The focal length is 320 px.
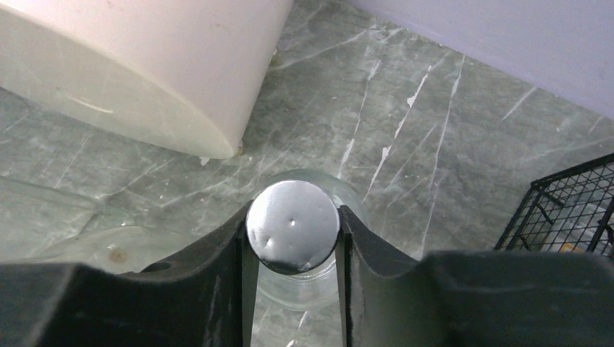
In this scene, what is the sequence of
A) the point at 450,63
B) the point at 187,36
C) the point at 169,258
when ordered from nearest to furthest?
the point at 169,258, the point at 187,36, the point at 450,63

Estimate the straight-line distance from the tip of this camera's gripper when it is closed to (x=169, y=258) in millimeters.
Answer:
74

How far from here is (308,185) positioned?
114 mm

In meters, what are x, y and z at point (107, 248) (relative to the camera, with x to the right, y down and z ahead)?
(-0.220, 0.082, 0.334)

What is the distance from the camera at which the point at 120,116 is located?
0.248 metres

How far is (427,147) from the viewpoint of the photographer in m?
0.359

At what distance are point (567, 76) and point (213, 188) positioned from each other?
0.417 meters

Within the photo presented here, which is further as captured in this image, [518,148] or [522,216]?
[518,148]

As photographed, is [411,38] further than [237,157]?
Yes

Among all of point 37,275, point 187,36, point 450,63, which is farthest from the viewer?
point 450,63

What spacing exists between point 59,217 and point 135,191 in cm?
8.6

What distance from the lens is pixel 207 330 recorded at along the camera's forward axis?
69 millimetres

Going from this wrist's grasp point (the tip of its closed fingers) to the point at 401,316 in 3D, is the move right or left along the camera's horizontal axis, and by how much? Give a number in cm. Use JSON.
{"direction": "right", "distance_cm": 1.9}

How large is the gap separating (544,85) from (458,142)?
13.1 cm

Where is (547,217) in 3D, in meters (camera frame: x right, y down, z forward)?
(0.238, 0.046, 0.315)

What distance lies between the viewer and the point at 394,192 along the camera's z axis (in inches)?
13.64

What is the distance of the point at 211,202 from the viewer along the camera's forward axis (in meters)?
0.346

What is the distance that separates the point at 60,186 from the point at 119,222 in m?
0.085

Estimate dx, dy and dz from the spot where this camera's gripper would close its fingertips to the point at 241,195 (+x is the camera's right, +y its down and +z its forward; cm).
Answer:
(-7.3, 0.7, 19.8)

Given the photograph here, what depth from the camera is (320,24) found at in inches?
15.83

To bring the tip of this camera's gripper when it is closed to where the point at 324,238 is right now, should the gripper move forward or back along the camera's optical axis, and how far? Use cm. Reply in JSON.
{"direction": "back", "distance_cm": 4.0}

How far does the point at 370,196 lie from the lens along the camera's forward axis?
34.5 centimetres

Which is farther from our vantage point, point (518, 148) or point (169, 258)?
point (518, 148)

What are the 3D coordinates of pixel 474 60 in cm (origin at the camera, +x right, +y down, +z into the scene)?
(20.1, -13.9, 38.7)

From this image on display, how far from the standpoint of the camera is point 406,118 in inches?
14.50

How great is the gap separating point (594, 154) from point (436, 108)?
18.3 cm

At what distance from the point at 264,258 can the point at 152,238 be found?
28.0 centimetres
